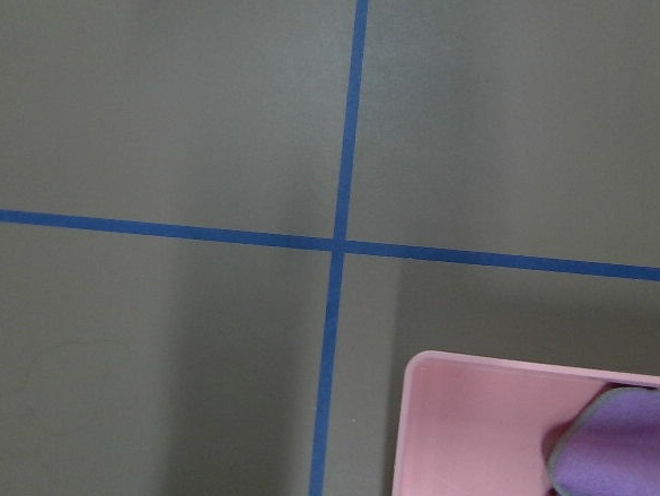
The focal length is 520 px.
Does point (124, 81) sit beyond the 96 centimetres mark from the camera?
No
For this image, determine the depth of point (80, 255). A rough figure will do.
42 centimetres
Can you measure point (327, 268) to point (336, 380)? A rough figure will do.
9 centimetres
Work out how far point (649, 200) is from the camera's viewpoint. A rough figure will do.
41 centimetres
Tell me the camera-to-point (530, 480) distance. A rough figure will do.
38 centimetres
